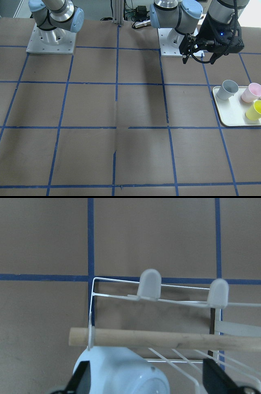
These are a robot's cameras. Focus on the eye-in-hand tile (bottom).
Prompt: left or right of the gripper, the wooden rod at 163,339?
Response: right

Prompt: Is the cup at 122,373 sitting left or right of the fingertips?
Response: left

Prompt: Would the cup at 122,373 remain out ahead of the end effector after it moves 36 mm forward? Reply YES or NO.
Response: NO

